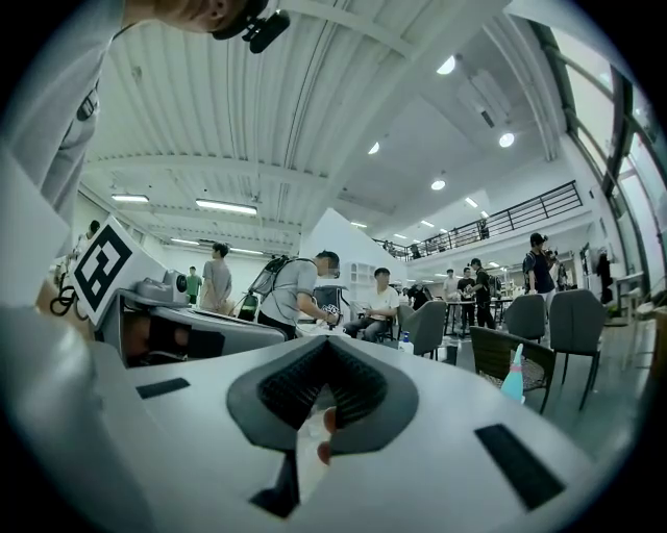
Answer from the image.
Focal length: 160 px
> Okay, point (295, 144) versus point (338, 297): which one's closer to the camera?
point (295, 144)
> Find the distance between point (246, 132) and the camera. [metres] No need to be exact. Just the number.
1.4
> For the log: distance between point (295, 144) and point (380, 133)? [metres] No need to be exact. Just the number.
1.0
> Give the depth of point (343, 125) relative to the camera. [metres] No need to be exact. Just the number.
1.4
